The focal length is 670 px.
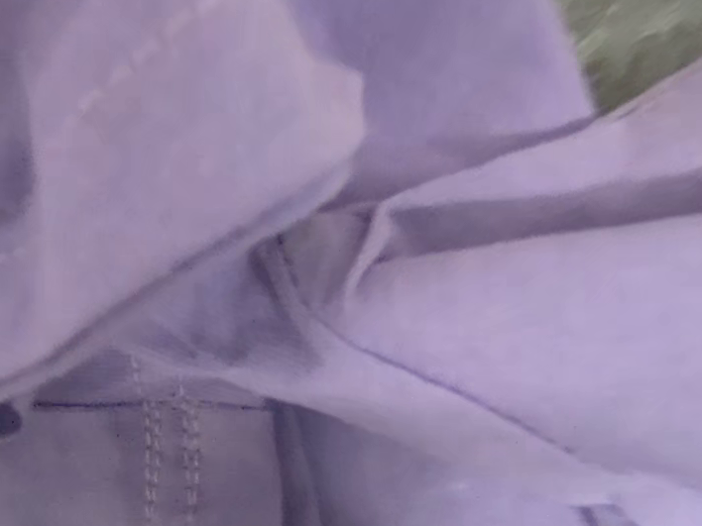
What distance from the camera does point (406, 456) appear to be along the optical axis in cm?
10.0

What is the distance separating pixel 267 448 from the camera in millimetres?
98

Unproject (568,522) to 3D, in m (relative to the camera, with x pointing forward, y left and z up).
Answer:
(0.104, -0.033, -0.038)

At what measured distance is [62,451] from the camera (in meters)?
0.093

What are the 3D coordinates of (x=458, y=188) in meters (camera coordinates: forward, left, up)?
(0.099, -0.015, 0.009)

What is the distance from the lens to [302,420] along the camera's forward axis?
0.328 feet

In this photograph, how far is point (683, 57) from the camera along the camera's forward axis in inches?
4.57

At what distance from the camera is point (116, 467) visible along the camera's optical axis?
0.306ft

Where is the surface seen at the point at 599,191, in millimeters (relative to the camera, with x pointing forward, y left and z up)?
(105, -35, 9)

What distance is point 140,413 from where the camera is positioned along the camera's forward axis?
0.311ft

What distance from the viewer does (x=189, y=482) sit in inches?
3.72

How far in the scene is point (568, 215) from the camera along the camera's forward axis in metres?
0.104
